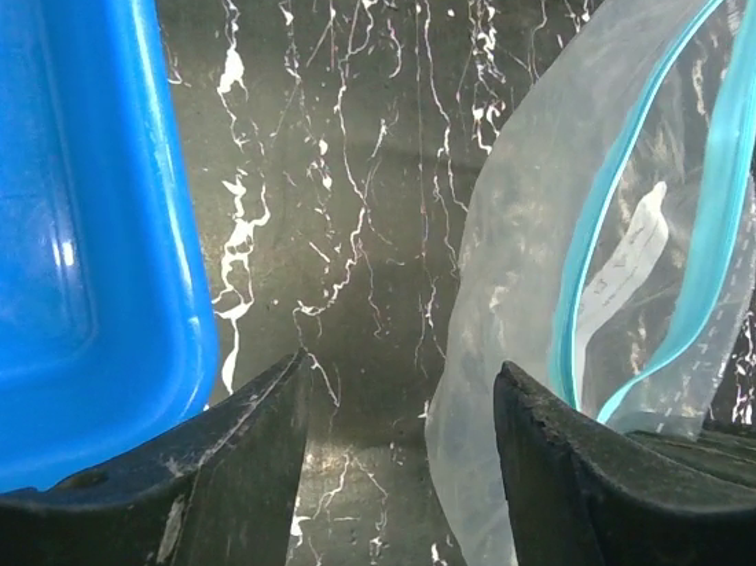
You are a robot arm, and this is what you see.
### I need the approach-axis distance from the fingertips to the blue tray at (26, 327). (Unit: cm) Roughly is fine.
Roughly 9cm ahead of the tips.

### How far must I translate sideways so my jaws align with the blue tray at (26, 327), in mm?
My estimate is 188mm to the left.

